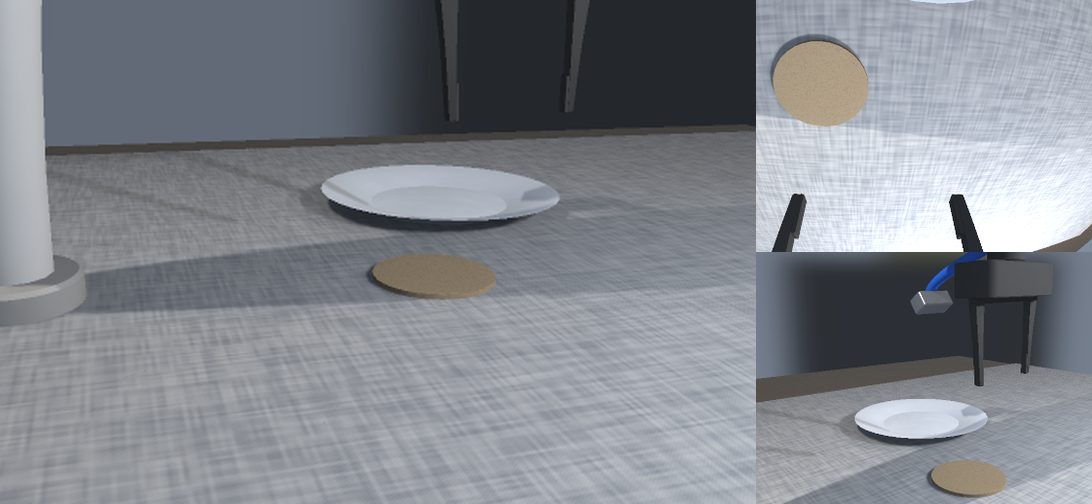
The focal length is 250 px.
Is the coaster at column 820, row 83 or pixel column 855, row 179 the nearer one?
Options: the coaster at column 820, row 83 | pixel column 855, row 179
-> the coaster at column 820, row 83
Which of pixel column 820, row 102 and pixel column 1037, row 165 is at the greater distance from the camera?
Options: pixel column 1037, row 165 | pixel column 820, row 102
-> pixel column 1037, row 165
In this picture, how far from the camera is pixel column 1020, row 97?
Options: 0.479 m | 0.269 m
-> 0.269 m
0.31 m: is pixel column 828, row 9 farther than that from the camera?
Options: No | Yes
-> No
Checking: how far is pixel column 807, row 227 from my camera right now?
Options: 0.766 m | 0.362 m
-> 0.362 m
If I'm looking through this camera, how far away is pixel column 863, row 28?
Options: 0.093 m | 0.188 m
-> 0.188 m
how far is pixel column 1037, row 165 from the coaster at column 820, row 83 in real life
Options: 0.163 m | 0.332 m
-> 0.332 m
